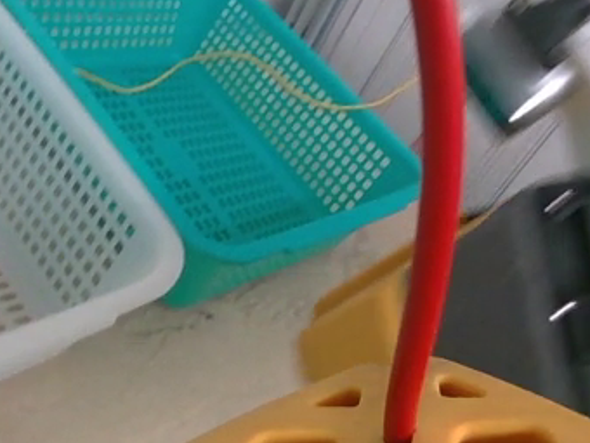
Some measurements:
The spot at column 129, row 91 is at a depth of 65.3 centimeters.
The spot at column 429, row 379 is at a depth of 8.5 centimeters.
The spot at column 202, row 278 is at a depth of 46.8 centimeters.
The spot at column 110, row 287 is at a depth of 43.2 centimeters.
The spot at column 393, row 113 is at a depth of 88.5 centimeters.
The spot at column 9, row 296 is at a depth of 46.1 centimeters.
